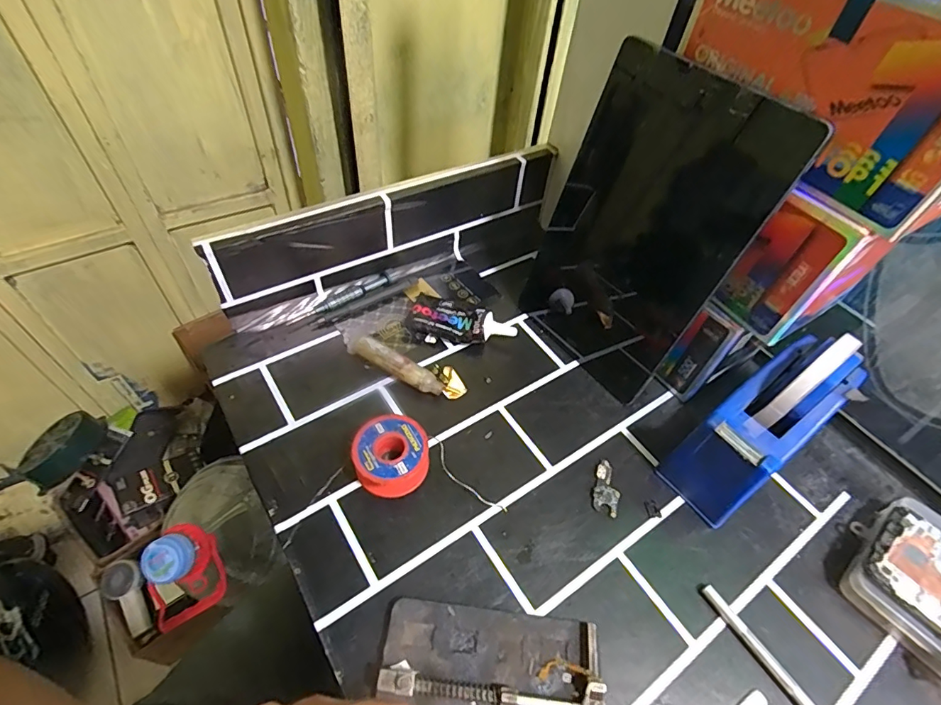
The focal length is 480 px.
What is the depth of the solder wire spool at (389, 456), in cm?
35.3
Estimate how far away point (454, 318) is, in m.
0.431
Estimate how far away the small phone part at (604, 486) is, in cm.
36.3
